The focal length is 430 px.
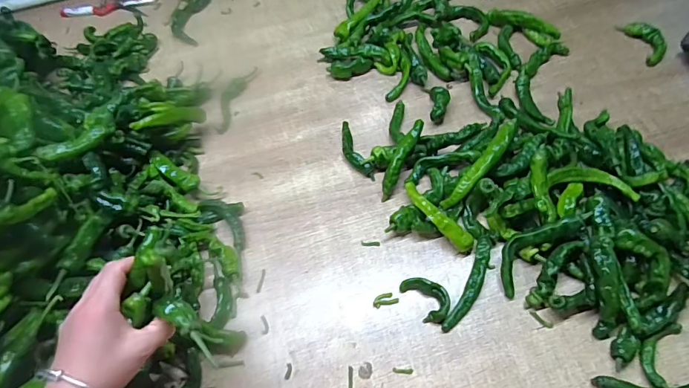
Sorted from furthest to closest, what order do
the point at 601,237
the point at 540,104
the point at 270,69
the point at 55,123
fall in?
the point at 270,69
the point at 540,104
the point at 55,123
the point at 601,237

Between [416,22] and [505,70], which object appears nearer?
[505,70]

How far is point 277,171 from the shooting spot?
0.68 metres

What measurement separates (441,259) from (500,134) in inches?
7.76

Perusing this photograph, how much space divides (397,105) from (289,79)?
0.21m

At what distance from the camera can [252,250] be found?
24.48 inches

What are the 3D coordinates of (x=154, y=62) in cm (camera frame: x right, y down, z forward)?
(-37.8, -26.2, 85.0)

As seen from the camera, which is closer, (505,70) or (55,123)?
(55,123)

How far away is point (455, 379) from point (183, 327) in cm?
32.5

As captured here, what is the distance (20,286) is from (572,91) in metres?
0.83

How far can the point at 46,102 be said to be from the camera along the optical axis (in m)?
0.68

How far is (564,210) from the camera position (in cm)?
57.4

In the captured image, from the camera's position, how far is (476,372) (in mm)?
514

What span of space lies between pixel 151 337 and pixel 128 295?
0.04 meters

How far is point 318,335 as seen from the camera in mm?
547

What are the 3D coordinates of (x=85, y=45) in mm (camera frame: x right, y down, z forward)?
(-529, -302, 873)

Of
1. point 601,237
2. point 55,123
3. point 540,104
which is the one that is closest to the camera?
point 601,237

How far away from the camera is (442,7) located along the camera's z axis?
0.80 m

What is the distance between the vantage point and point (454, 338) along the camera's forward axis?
0.54 meters

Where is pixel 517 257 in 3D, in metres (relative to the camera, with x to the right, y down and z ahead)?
(0.232, 0.085, 0.573)

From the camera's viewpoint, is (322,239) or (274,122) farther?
(274,122)

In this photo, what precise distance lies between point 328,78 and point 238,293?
41.8 cm

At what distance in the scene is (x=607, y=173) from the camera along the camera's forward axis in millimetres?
603
